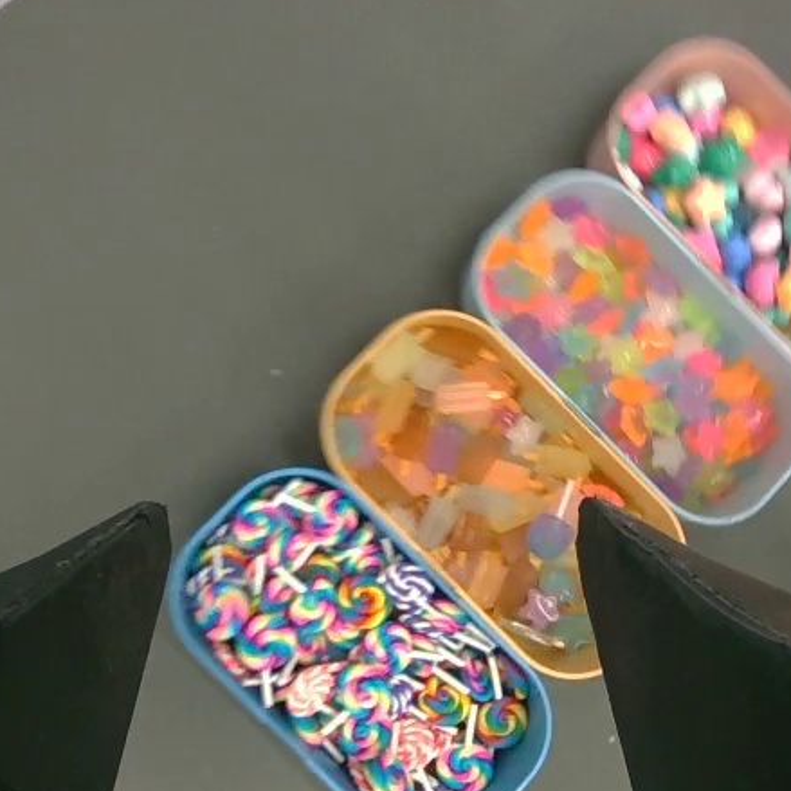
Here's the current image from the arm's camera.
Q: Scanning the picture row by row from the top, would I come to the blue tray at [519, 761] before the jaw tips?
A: no
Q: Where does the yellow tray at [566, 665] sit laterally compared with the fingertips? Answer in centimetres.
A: right 9.5 centimetres
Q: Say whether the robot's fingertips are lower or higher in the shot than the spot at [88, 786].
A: higher
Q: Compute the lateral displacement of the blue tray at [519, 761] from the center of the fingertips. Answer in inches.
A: right 2.9 inches
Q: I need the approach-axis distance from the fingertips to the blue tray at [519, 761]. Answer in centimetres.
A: 1.3 centimetres
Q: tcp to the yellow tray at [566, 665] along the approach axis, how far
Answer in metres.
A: 0.049 metres
